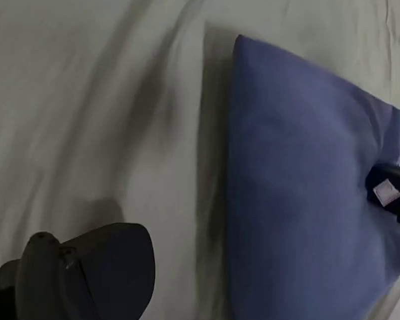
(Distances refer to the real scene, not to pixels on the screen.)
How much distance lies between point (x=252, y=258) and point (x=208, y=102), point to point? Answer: Approx. 8.5cm
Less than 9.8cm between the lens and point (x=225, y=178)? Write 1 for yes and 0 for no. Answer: 0
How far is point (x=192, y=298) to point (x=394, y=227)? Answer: Approx. 18.9cm
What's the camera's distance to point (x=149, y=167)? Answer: Approx. 12.9cm
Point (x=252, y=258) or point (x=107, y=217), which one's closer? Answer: Point (x=107, y=217)
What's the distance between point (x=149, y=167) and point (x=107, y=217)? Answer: Approx. 2.9cm
